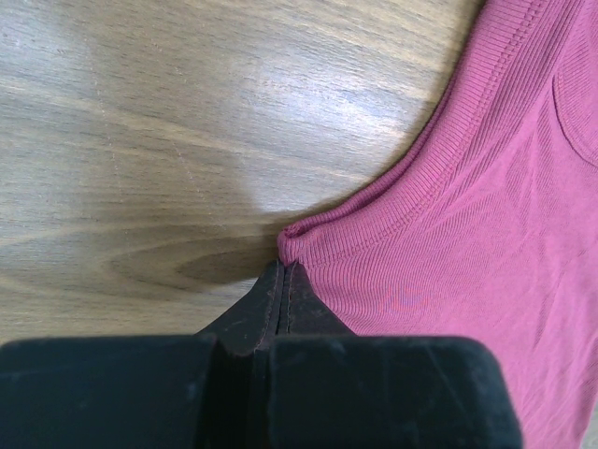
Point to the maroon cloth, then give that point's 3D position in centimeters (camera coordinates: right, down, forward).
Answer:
[467, 234], at (8.3, 0.2, 18.3)

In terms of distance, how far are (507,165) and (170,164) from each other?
0.150 m

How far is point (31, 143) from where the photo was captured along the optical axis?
105 millimetres

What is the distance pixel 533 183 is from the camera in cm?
18.4

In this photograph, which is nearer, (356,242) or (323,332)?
(323,332)

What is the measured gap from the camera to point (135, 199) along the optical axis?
0.400ft

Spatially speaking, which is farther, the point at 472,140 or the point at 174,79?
the point at 472,140

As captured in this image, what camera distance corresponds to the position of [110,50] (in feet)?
0.336

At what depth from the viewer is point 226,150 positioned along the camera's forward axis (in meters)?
0.126

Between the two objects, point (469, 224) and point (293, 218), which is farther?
point (469, 224)

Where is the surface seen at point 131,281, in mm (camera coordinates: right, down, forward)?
(-62, 19, 133)

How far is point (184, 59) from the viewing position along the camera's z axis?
4.33 inches

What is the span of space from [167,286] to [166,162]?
48 millimetres

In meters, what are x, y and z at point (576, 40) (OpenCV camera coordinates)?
(0.116, -0.080, 0.153)

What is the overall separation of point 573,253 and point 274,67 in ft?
0.732

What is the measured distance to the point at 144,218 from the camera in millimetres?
125

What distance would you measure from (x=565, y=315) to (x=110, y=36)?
312mm

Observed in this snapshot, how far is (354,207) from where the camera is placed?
0.154 meters
